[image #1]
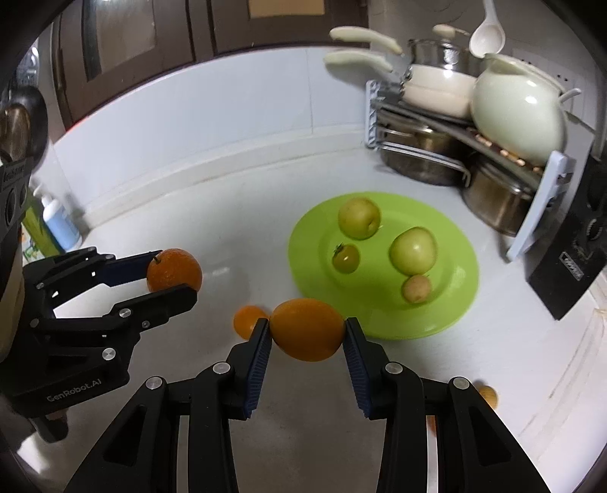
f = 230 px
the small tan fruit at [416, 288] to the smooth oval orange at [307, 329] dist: 0.14 metres.
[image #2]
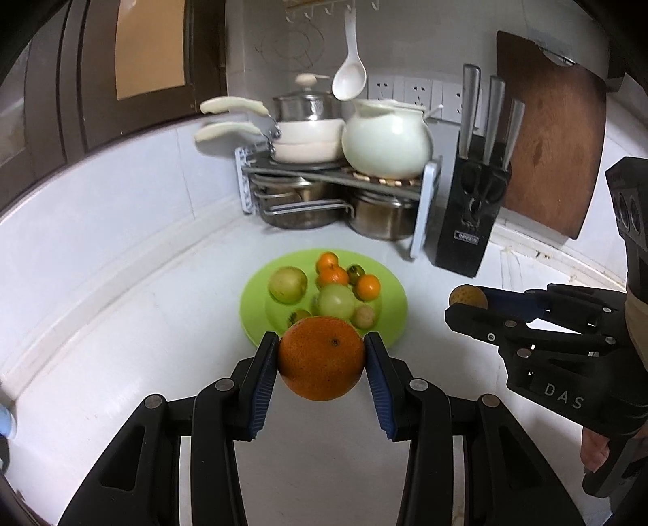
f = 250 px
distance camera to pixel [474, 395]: 0.22 metres.
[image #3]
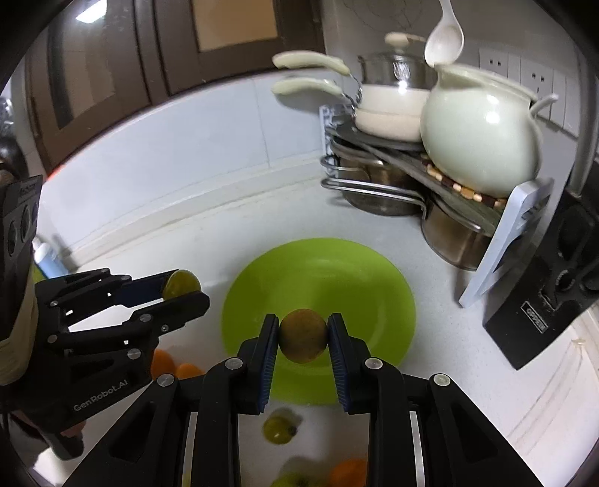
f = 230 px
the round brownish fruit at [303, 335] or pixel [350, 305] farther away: Pixel [350, 305].
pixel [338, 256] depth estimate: 0.31 metres.
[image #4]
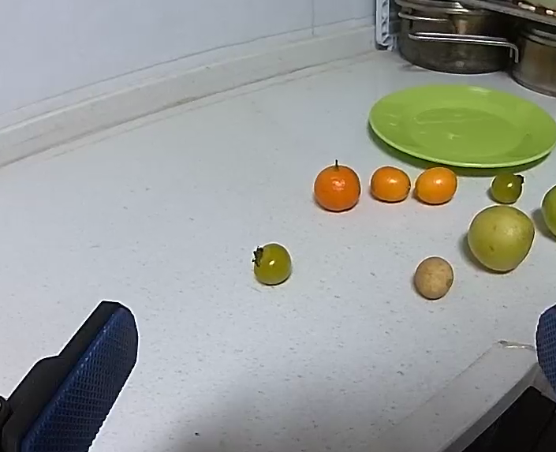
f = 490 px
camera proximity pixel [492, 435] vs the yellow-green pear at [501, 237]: Pixel [492, 435].
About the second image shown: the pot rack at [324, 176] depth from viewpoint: 0.40 metres.
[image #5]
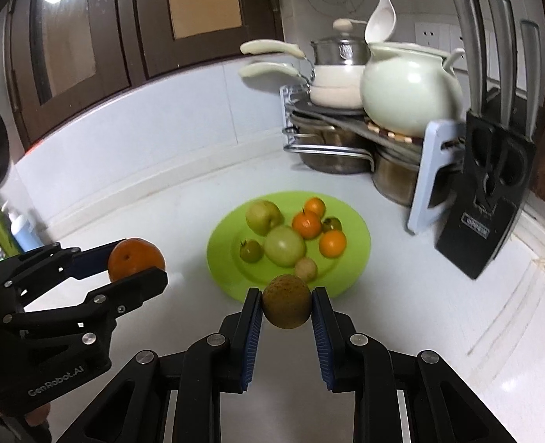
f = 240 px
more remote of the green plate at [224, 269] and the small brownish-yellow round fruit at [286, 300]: The green plate.
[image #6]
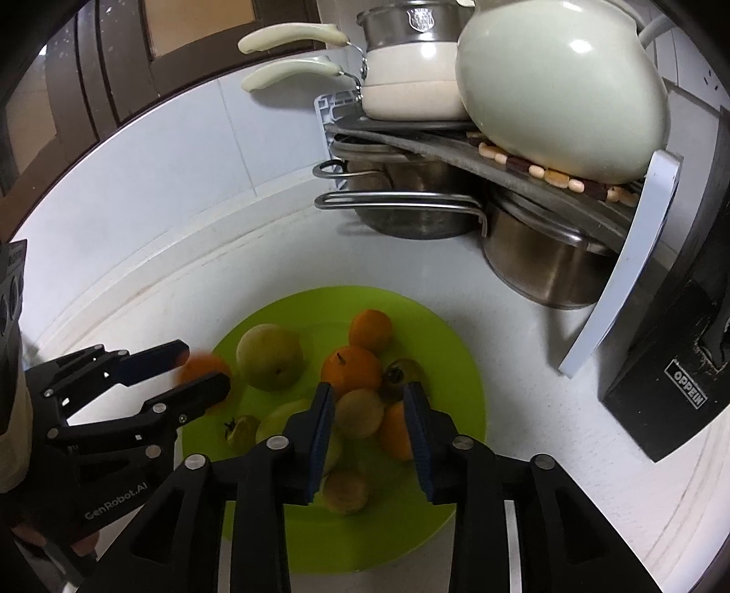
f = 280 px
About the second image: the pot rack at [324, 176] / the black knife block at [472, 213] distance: 0.25 metres.
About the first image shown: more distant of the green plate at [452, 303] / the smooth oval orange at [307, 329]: The green plate.
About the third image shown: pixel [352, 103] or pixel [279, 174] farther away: Pixel [279, 174].
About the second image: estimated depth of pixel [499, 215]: 0.44 metres.
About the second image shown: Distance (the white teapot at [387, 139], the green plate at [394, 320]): 0.25 metres.
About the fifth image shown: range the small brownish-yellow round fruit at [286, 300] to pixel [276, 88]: 0.54 metres.
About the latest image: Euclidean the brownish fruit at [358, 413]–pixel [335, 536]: 0.08 metres.
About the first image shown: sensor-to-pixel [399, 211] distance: 0.30 metres.
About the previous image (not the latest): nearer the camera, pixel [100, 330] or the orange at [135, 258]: Pixel [100, 330].
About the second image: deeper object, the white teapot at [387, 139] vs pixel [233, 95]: Pixel [233, 95].
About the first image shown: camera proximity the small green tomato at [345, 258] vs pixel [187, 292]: Pixel [187, 292].
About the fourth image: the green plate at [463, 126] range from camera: 0.53 metres.
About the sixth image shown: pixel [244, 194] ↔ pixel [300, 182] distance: 0.09 metres.
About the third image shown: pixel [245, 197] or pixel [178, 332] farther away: Pixel [245, 197].
